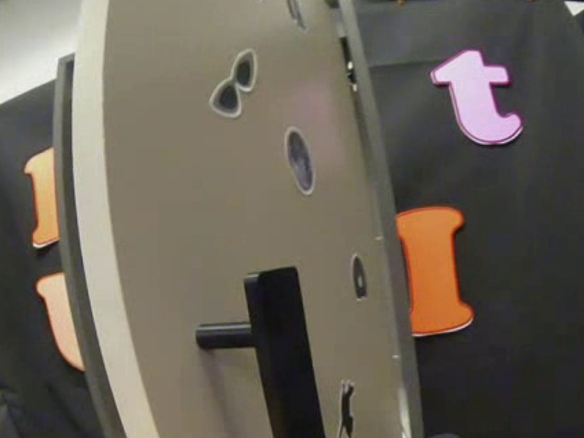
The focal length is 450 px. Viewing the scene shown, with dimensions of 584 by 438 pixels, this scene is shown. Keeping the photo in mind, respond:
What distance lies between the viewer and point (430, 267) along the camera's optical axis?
860 mm

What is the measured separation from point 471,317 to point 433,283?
0.371 feet

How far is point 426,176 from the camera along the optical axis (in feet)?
2.953

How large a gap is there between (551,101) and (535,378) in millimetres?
703

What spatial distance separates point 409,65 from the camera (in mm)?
958

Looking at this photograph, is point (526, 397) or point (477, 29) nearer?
point (526, 397)

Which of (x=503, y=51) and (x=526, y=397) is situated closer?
(x=526, y=397)

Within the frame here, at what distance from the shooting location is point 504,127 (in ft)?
2.903

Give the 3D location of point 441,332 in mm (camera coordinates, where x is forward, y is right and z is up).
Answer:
(834, 298, -252)

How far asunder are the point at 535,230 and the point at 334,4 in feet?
2.119

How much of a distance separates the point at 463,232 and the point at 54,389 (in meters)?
1.078

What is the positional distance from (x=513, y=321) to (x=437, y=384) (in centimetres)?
21.7

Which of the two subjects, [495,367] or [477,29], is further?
[477,29]

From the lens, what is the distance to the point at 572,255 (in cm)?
80.5

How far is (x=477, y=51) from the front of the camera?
93.3 centimetres

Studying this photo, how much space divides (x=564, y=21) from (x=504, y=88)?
334 millimetres

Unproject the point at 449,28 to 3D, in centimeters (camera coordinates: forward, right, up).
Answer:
(96.2, 35.9, 55.2)

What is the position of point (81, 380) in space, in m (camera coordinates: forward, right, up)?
(0.960, -0.530, -0.427)

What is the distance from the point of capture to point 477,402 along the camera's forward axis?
0.793 m

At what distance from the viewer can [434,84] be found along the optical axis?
36.86 inches

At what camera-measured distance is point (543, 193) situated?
84.2 centimetres
